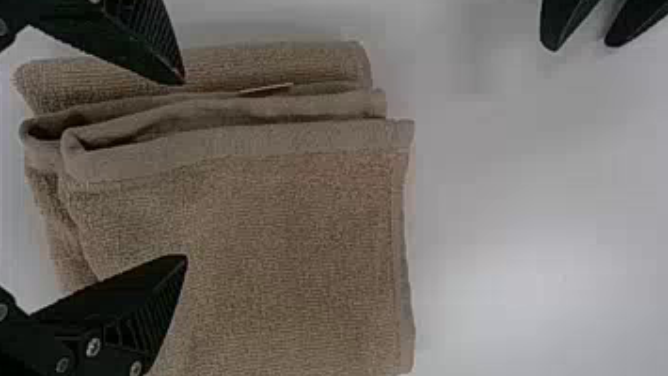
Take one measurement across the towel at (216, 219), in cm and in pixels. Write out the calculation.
Real span ≈ 18.8 cm
Endpoints: (46, 219), (403, 219)
Span in pixels = 403 - 46 = 357 px
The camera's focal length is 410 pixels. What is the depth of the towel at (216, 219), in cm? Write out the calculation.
Depth = focal length * real span / span in pixels = 410 * 18.8 / 357 = 21.6 cm
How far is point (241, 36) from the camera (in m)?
0.23
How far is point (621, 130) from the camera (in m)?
0.31
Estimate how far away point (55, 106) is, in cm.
20.8
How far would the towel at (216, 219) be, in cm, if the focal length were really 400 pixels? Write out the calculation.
Depth = focal length * real span / span in pixels = 400 * 18.8 / 357 = 21.1 cm
